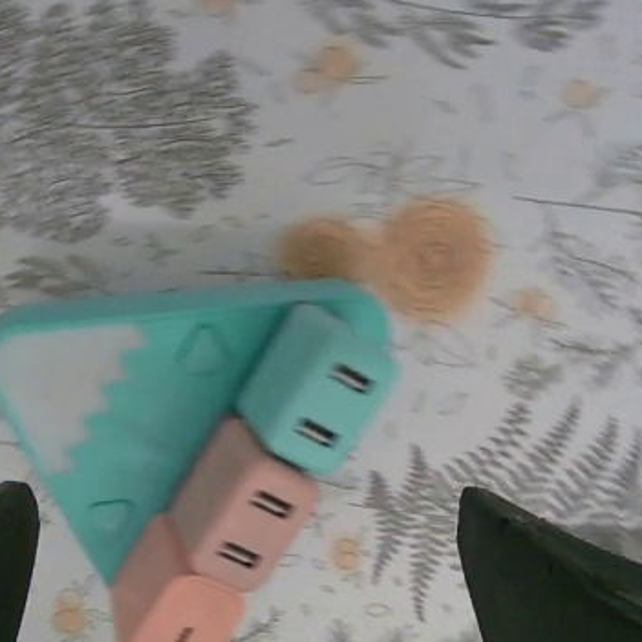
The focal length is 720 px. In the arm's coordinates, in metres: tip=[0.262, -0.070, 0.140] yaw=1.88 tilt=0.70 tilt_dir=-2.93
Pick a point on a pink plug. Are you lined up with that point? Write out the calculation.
Pink plug: pixel (242, 511)
Where the gripper would land if it went straight down: (228, 431)
Offset right in the picture ≈ 0.003 m
Offset up in the picture ≈ -0.020 m
Picture right, in the arm's axes = (cos(yaw), sin(yaw)) = (cos(1.88), sin(1.88)) = (-0.304, 0.953)
Picture up, in the arm's axes = (-sin(yaw), cos(yaw)) = (-0.953, -0.304)
Move = offset right × picture right + offset up × picture up = 0.003 × (-0.304, 0.953) + (-0.020) × (-0.953, -0.304) = (0.018, 0.009) m
New position = tip + move = (0.262, -0.070) + (0.018, 0.009) = (0.280, -0.061) m
Distance to move = √(0.018² + 0.009²) = 0.02012 m
Lined up (within 0.02 m)? 0.02012 ≥ 0.02, so no
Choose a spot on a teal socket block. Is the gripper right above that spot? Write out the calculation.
Teal socket block: pixel (110, 417)
Where the gripper would land if it went straight down: (228, 431)
Offset right in the picture ≈ -0.037 m
Offset up in the picture ≈ 0.001 m
Picture right, in the arm's axes = (cos(yaw), sin(yaw)) = (cos(1.88), sin(1.88)) = (-0.304, 0.953)
Picture up, in the arm's axes = (-sin(yaw), cos(yaw)) = (-0.953, -0.304)
Move = offset right × picture right + offset up × picture up = -0.037 × (-0.304, 0.953) + 0.001 × (-0.953, -0.304) = (0.010, -0.036) m
New position = tip + move = (0.262, -0.070) + (0.010, -0.036) = (0.272, -0.106) m
Distance to move = √(0.010² + (-0.036)²) = 0.037 m
Lined up (within 0.02 m)? 0.037 ≥ 0.02, so no
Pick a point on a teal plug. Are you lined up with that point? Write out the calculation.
Teal plug: pixel (315, 386)
Where the gripper would land if it went straight down: (228, 431)
Offset right in the picture ≈ 0.023 m
Offset up in the picture ≈ 0.016 m
Picture right, in the arm's axes = (cos(yaw), sin(yaw)) = (cos(1.88), sin(1.88)) = (-0.304, 0.953)
Picture up, in the arm's axes = (-sin(yaw), cos(yaw)) = (-0.953, -0.304)
Move = offset right × picture right + offset up × picture up = 0.023 × (-0.304, 0.953) + 0.016 × (-0.953, -0.304) = (-0.022, 0.017) m
New position = tip + move = (0.262, -0.070) + (-0.022, 0.017) = (0.240, -0.053) m
Distance to move = √((-0.022)² + 0.017²) = 0.028 m
Lined up (within 0.02 m)? 0.028 ≥ 0.02, so no
